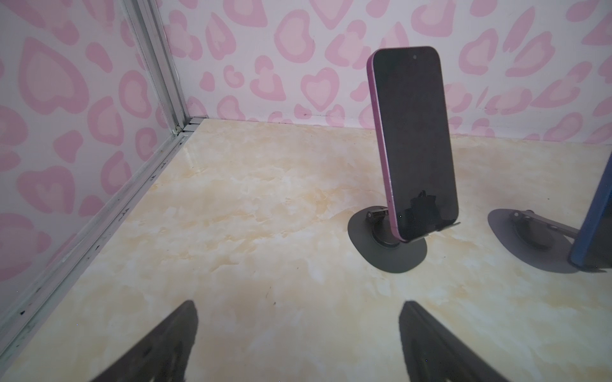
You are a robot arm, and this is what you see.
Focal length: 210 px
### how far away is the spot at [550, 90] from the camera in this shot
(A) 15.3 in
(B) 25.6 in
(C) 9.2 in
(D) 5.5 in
A

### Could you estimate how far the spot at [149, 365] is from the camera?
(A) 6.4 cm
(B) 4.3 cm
A

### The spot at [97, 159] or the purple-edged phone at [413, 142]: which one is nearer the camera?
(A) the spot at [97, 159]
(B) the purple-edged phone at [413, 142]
B

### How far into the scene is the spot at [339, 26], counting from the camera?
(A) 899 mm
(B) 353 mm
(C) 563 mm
B

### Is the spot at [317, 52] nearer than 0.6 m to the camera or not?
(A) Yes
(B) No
A

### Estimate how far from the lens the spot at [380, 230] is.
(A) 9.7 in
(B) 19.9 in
A

